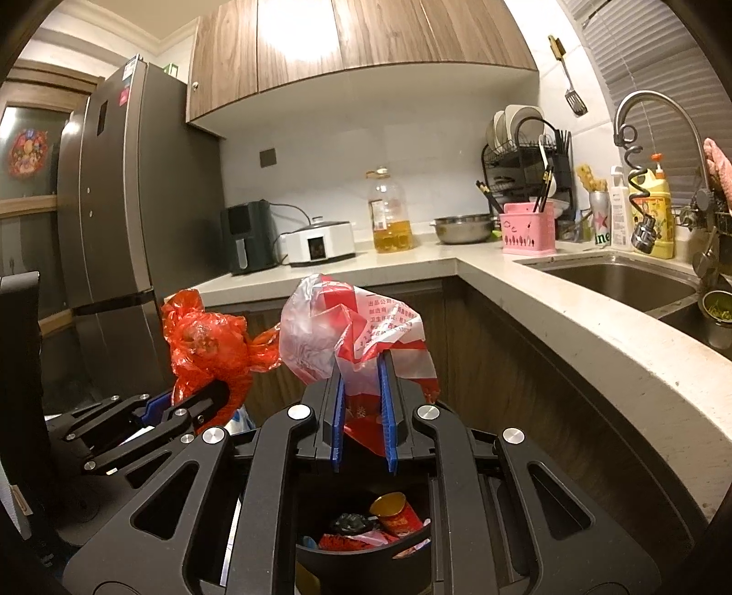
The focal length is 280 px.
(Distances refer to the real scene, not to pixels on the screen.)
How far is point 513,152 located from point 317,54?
0.841 m

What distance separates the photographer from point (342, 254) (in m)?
1.017

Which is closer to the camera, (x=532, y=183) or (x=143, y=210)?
(x=143, y=210)

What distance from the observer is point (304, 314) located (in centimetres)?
13.5

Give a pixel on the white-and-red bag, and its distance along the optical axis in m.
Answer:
(362, 330), 0.132 m

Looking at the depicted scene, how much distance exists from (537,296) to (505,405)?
291mm

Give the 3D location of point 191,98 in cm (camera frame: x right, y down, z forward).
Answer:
(-75.0, -84.7, 82.9)

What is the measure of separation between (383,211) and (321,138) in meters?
0.525

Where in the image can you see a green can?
(600, 220)

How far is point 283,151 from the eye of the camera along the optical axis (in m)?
1.203

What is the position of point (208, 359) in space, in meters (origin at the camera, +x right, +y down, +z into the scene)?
(-0.091, 0.040, 0.144)

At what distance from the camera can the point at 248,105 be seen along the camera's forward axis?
90.8 centimetres

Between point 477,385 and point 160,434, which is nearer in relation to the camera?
point 160,434

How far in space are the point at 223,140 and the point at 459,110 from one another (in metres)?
1.219

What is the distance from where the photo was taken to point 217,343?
0.151 meters

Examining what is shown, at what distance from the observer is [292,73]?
79.6 cm

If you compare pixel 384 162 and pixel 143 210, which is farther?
pixel 384 162

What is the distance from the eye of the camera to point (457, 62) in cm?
74.1

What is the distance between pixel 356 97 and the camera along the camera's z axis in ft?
3.438
